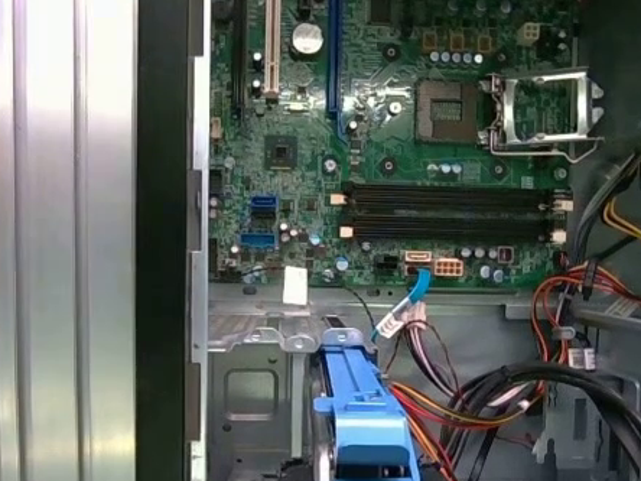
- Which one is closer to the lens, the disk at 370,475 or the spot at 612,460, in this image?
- the disk at 370,475
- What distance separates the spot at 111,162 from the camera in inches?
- 15 in
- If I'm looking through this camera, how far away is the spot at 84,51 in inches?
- 15 in
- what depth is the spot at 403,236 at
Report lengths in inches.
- 15 in
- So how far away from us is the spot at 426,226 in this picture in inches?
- 15 in
